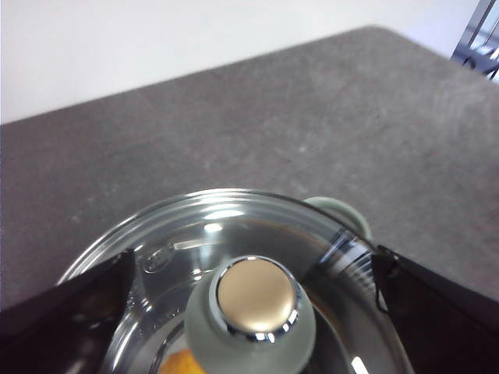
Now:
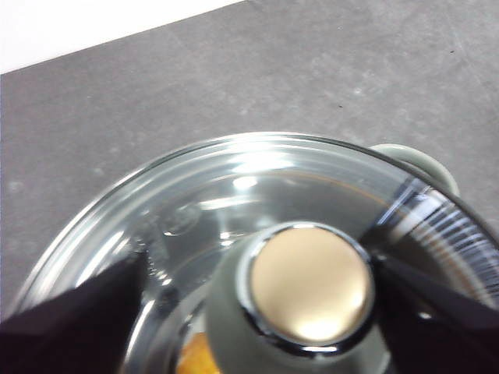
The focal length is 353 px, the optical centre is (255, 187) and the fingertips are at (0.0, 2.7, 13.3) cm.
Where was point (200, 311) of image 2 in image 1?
[175, 335]
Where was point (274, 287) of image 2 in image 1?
[233, 298]
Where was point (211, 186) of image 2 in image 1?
[184, 231]
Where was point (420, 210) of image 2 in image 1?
[350, 254]
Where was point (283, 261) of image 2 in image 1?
[239, 281]
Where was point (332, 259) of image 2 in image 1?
[271, 280]
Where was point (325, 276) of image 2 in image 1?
[266, 291]
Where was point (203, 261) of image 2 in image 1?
[173, 295]
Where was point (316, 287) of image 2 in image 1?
[260, 298]
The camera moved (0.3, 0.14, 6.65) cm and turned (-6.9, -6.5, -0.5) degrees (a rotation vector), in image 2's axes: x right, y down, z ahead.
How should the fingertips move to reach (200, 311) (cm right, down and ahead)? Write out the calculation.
Match in image 1: (175, 335)
Lens distortion: small
Corrected for the turn = (175, 335) rotated by (6.9, 6.5, 0.5) degrees = (218, 284)
Shift in y = 284 - 311 = -27 px
Pixels from centre = 284 - 187 = 97 px
Depth = (focal length * move down - pixels from centre * move ahead) / shift = (353 * 0.14 - 97 * 6.65) / (-27) = (49.42 - 645.05) / (-27) = -595.63 / (-27) = 22.1 cm
Right of the camera = (x - centre x) * depth / focal length = (200 - 255) * 22.1 / 353 = -3.4 cm
Down from the camera = (y - centre y) * depth / focal length = (311 - 187) * 22.1 / 353 = 7.8 cm
From the fingertips = (right, down, depth) - fingertips = (-3.4, 7.8, 22.1) - (0.0, 2.7, 13.3) = (-3.4, 5.1, 8.8) cm
Would the fingertips close on that exact spot? no
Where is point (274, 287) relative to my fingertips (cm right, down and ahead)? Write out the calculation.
Match in image 1: (233, 298)
Lens distortion: small
Corrected for the turn = (233, 298) rotated by (6.9, 6.5, 0.5) degrees = (272, 253)
Shift in y = 253 - 287 = -34 px
Pixels from centre = 253 - 187 = 66 px
Depth = (focal length * move down - pixels from centre * move ahead) / shift = (353 * 0.14 - 66 * 6.65) / (-34) = (49.42 - 438.9) / (-34) = -389.48 / (-34) = 11.5 cm
Right of the camera = (x - centre x) * depth / focal length = (274 - 255) * 11.5 / 353 = 0.6 cm
Down from the camera = (y - centre y) * depth / focal length = (287 - 187) * 11.5 / 353 = 3.3 cm
From the fingertips = (right, down, depth) - fingertips = (0.6, 3.3, 11.5) - (0.0, 2.7, 13.3) = (0.6, 0.6, -1.8) cm
Would the fingertips close on that exact spot? yes
